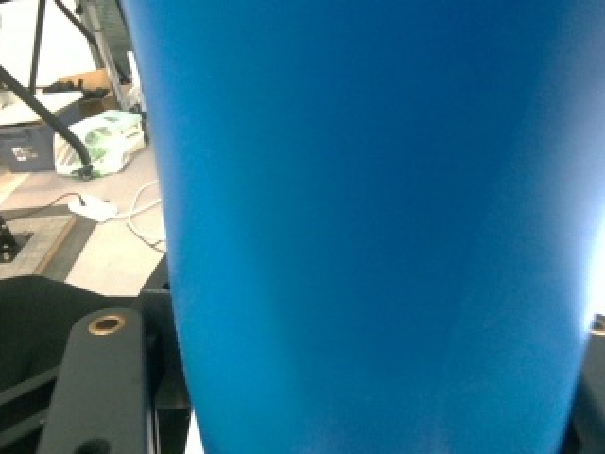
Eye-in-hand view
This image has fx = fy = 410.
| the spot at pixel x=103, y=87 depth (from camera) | 354.6 cm. |
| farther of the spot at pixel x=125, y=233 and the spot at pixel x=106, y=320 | The spot at pixel x=125, y=233. |
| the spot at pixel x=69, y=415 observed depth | 6.0 cm. |
